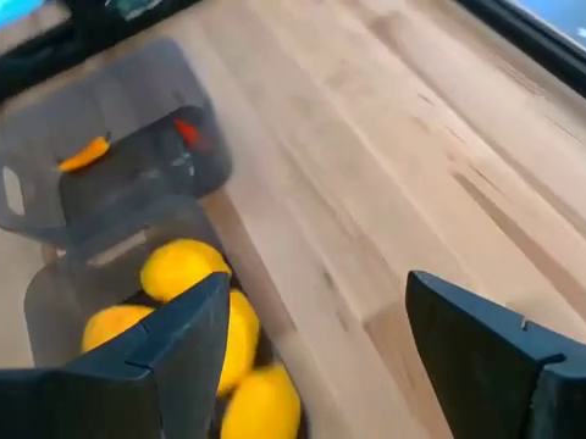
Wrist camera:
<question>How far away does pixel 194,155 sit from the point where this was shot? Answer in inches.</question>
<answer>15.7 in</answer>
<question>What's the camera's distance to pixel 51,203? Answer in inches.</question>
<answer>15.9 in</answer>
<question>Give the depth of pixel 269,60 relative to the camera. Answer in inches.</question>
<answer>17.7 in</answer>
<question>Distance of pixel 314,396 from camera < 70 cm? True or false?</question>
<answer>true</answer>
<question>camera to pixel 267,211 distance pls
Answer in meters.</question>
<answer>0.360 m</answer>
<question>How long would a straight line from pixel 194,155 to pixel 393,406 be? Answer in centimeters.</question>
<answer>28.6 cm</answer>
